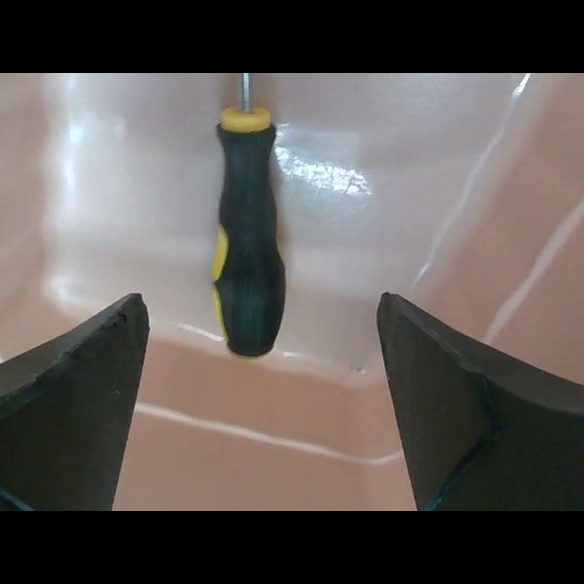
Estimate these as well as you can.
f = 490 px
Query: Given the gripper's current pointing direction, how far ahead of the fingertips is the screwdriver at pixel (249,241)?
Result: about 4.2 centimetres
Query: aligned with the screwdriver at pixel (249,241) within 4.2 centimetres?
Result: yes
